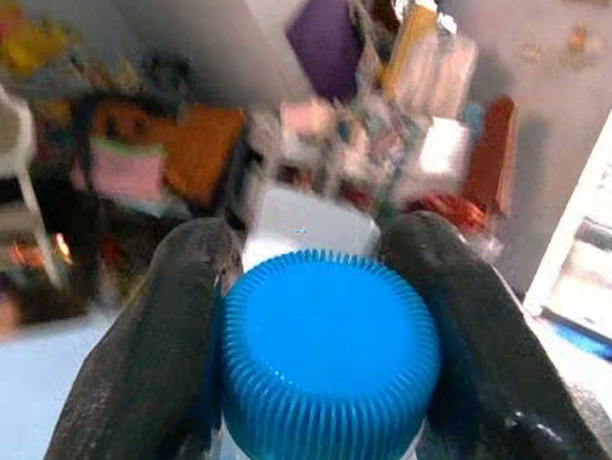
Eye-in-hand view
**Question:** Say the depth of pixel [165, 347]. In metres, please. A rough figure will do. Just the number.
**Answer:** 0.06

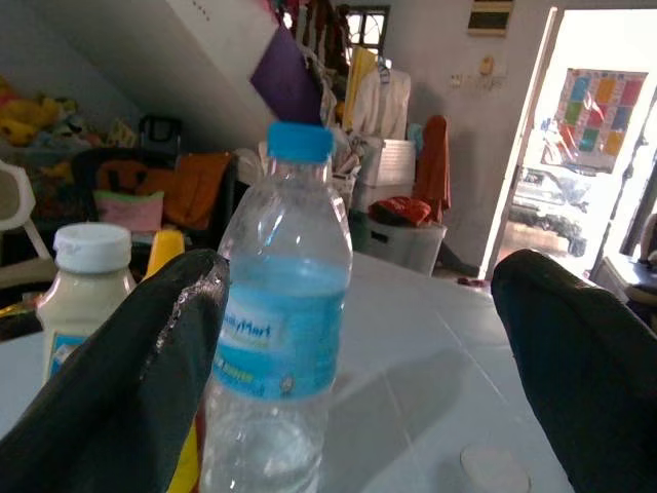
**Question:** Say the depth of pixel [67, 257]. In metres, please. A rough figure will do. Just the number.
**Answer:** 0.22

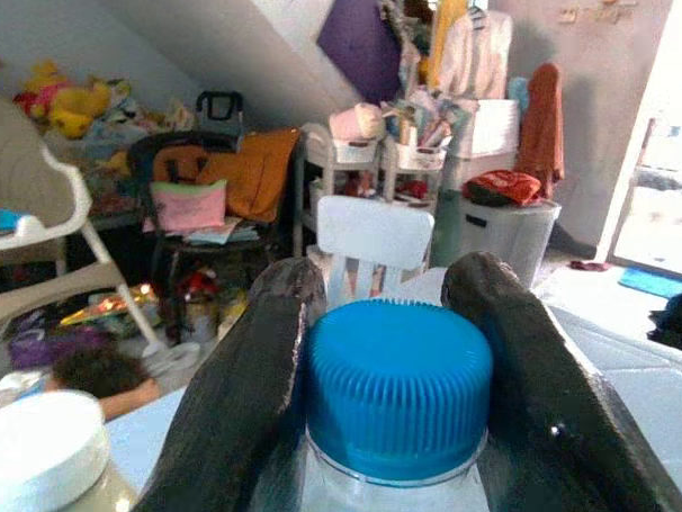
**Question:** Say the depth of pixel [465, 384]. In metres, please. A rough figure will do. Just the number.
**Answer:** 0.06

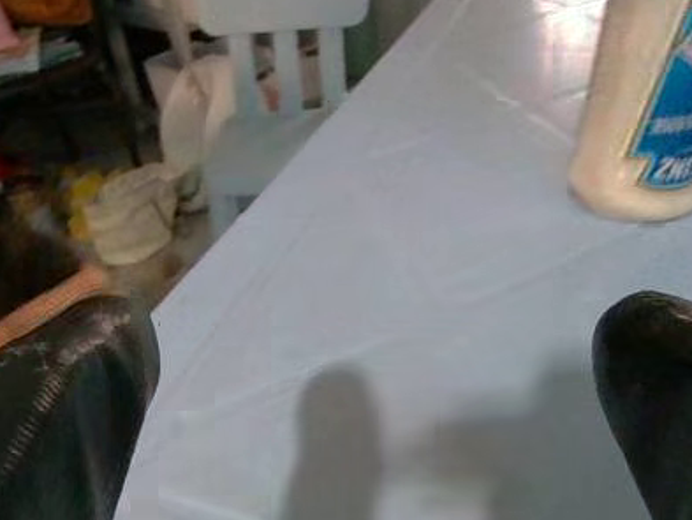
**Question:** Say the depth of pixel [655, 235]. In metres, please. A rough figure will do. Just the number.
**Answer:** 0.26

